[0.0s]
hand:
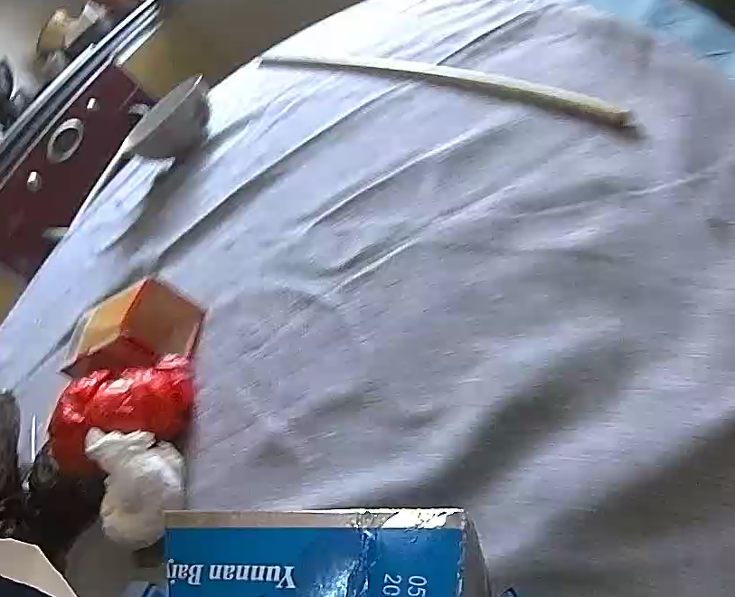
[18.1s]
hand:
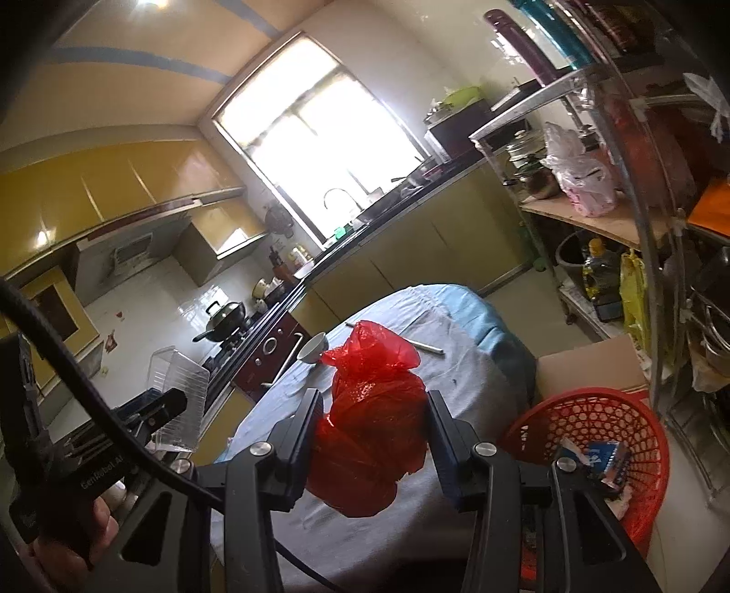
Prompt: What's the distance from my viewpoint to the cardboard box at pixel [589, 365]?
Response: 15.9 inches

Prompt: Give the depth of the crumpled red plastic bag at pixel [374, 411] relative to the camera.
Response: 3.8 inches

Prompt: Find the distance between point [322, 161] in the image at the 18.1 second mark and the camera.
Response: 77.6 inches

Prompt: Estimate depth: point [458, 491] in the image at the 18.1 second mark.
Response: 2.5 inches

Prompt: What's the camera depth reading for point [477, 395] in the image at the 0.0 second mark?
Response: 7.6 inches

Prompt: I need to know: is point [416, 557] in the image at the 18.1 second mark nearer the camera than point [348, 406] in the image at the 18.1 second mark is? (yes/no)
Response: no

